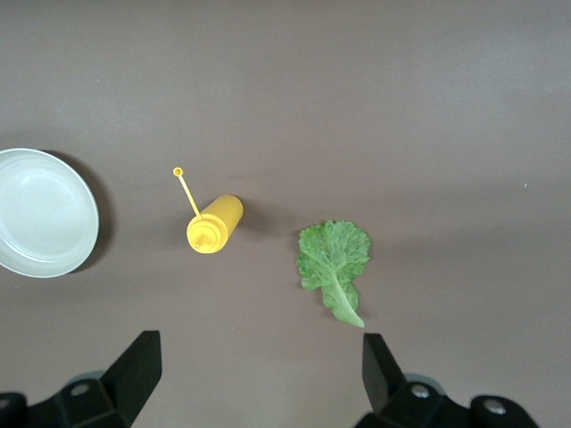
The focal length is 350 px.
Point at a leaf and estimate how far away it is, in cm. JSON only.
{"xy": [334, 247], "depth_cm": 52.3}
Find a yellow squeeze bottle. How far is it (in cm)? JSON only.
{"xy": [209, 231], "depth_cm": 38.2}
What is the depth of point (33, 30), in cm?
47.9
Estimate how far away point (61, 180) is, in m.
0.515
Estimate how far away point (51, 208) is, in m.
0.527
